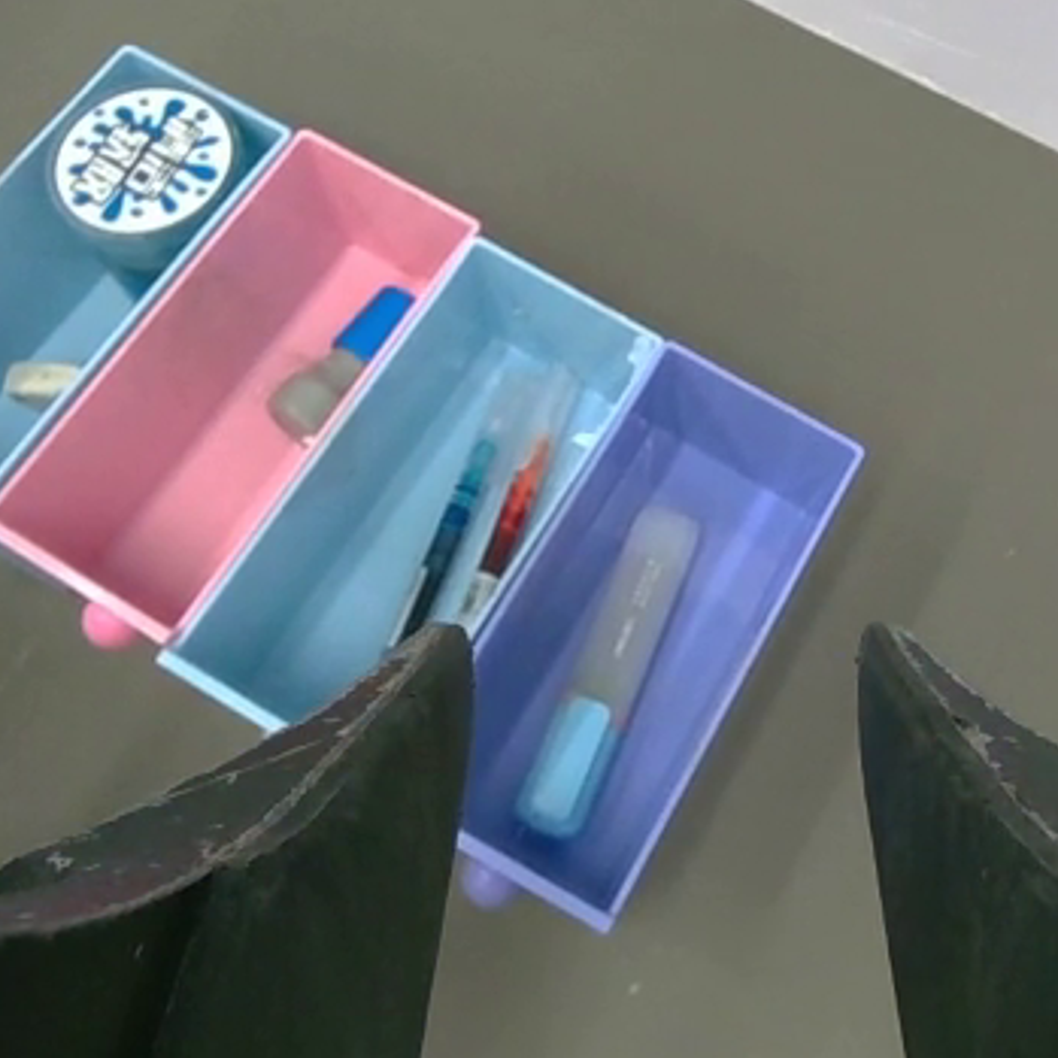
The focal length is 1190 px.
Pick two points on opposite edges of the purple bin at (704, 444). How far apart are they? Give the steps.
Physical size ≈ 18.0 cm
Edges: (482, 899), (756, 389)
Apparent size = sqrt((756 - 482)^2 + (899 - 389)^2) = 579 px
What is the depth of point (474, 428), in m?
0.447
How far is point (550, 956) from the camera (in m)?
0.393
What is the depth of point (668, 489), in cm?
44.4
